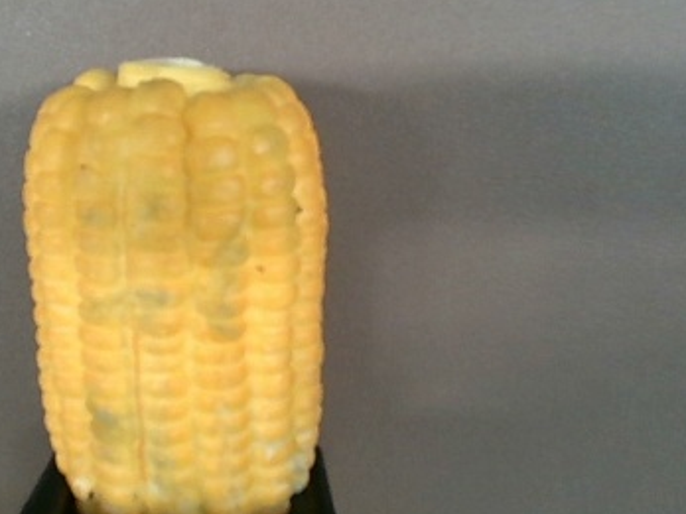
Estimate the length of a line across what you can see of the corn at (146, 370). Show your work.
Actual size ≈ 4.6 cm
Edges: (40, 370), (320, 370)
Apparent size = 320 - 40 = 280 px
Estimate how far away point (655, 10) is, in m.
0.146
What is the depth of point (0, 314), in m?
0.162
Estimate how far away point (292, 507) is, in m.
0.132
